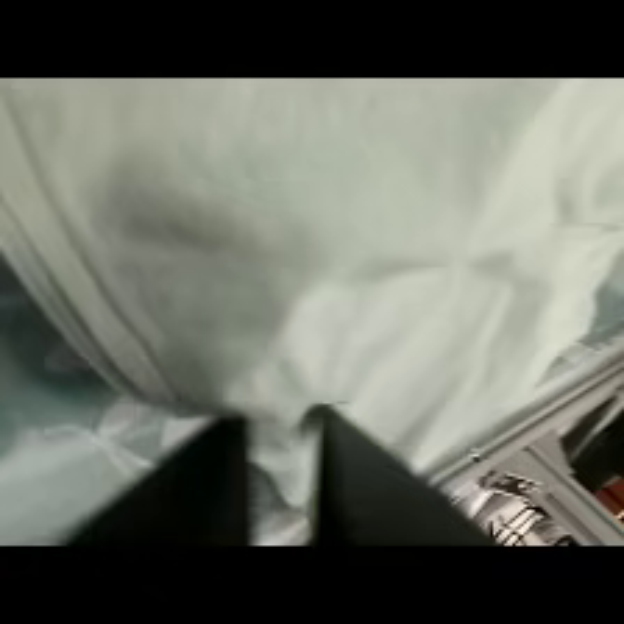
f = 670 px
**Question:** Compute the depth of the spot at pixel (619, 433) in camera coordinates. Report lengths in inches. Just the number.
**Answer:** 23.8

